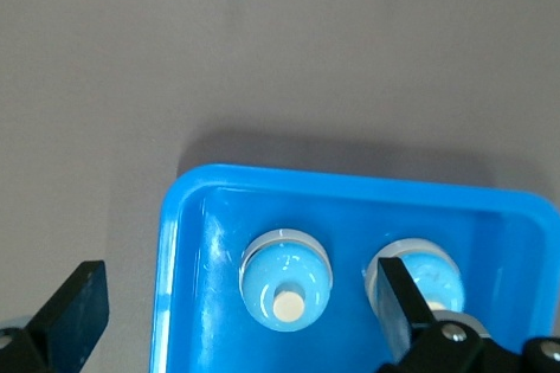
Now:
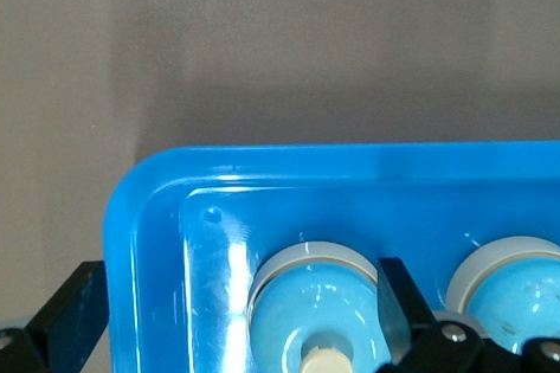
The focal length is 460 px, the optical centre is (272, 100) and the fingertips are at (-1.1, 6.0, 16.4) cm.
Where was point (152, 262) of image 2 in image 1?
[186, 234]
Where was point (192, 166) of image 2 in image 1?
[221, 176]
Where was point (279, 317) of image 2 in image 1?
[262, 273]
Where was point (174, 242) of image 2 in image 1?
[199, 221]
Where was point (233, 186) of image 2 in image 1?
[243, 190]
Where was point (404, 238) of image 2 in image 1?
[344, 232]
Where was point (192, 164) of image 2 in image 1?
[221, 174]
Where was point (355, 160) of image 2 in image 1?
[320, 182]
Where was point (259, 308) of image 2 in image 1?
[250, 267]
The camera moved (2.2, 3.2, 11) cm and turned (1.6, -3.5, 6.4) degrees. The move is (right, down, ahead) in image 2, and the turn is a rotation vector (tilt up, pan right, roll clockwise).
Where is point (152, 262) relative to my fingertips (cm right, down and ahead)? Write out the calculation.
Same point in image 1: (186, 234)
Lens distortion: small
Corrected for the turn = (186, 234) rotated by (-1.6, 3.5, -6.4) degrees = (230, 254)
Parallax in x = 230 - 152 = 78 px
Pixels from centre = 230 - 272 = -42 px
Depth = (focal length * move right - pixels from centre * move ahead) / parallax = (460 * 2.2 - (-42) * 11) / 78 = (1012 - (-462)) / 78 = 1474 / 78 = 18.9 cm
Right of the camera = (x - centre x) * depth / focal length = (152 - 272) * 18.9 / 460 = -4.9 cm
Down from the camera = (y - centre y) * depth / focal length = (262 - 100) * 18.9 / 460 = 6.7 cm
Offset = (right, down, depth) - fingertips = (-4.9, 6.7, 18.9) - (-1.1, 6.0, 16.4) = (-3.8, 0.7, 2.5) cm
Between the fingers? no
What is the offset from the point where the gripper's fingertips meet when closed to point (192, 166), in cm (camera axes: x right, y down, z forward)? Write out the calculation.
Same point in image 1: (221, 176)
Lens distortion: small
Corrected for the turn = (221, 176) rotated by (-1.6, 3.5, -6.4) degrees = (259, 193)
Parallax in x = 259 - 192 = 67 px
Pixels from centre = 259 - 272 = -13 px
Depth = (focal length * move right - pixels from centre * move ahead) / parallax = (460 * 2.2 - (-13) * 11) / 67 = (1012 - (-143)) / 67 = 1155 / 67 = 17.2 cm
Right of the camera = (x - centre x) * depth / focal length = (192 - 272) * 17.2 / 460 = -3.0 cm
Down from the camera = (y - centre y) * depth / focal length = (166 - 100) * 17.2 / 460 = 2.5 cm
Offset = (right, down, depth) - fingertips = (-3.0, 2.5, 17.2) - (-1.1, 6.0, 16.4) = (-1.9, -3.5, 0.8) cm
Between the fingers? no
